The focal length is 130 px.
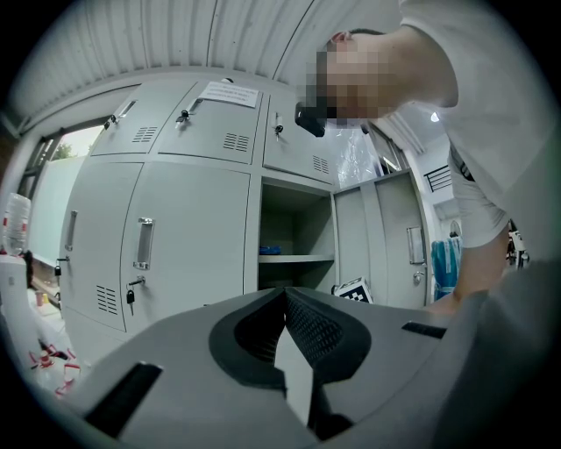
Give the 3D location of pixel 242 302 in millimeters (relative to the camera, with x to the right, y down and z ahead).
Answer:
(-26, 50, 76)

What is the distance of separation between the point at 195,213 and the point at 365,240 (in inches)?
17.19

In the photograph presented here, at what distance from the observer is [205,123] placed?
30.8 centimetres

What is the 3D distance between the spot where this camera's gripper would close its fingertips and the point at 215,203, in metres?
0.259

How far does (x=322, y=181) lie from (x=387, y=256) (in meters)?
0.301

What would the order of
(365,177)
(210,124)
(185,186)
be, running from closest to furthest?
(185,186)
(210,124)
(365,177)

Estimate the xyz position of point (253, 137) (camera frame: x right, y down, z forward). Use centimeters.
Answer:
(-8.7, -26.7, 35.9)

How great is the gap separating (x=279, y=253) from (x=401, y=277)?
400 millimetres

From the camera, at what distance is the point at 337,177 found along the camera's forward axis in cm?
46.6

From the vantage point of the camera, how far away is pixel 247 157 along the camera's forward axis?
339 mm

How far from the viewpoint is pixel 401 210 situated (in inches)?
10.85

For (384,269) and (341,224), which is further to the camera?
(341,224)

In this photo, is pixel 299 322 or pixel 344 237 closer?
pixel 299 322

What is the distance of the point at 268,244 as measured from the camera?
0.727 meters

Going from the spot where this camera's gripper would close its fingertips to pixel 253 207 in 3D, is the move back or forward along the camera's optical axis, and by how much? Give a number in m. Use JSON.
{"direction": "forward", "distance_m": 0.209}

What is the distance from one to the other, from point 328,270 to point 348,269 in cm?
12.0

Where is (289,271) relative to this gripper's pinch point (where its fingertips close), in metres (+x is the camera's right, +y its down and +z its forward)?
(0.036, 0.225, 0.639)

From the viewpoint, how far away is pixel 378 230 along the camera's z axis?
307 mm

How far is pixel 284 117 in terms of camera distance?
0.425 meters

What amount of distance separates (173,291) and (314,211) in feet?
1.899

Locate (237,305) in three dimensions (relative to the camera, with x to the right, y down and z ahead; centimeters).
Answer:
(-2.8, 5.0, 7.1)

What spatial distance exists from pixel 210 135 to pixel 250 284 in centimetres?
41.2

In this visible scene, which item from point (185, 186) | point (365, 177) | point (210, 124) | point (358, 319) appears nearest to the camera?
point (358, 319)

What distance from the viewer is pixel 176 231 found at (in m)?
0.238

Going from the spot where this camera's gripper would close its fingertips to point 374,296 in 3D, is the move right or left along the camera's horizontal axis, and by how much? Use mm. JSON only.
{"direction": "right", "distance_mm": 237}

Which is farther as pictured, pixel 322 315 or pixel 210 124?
pixel 210 124

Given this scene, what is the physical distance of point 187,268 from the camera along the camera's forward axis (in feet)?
0.765
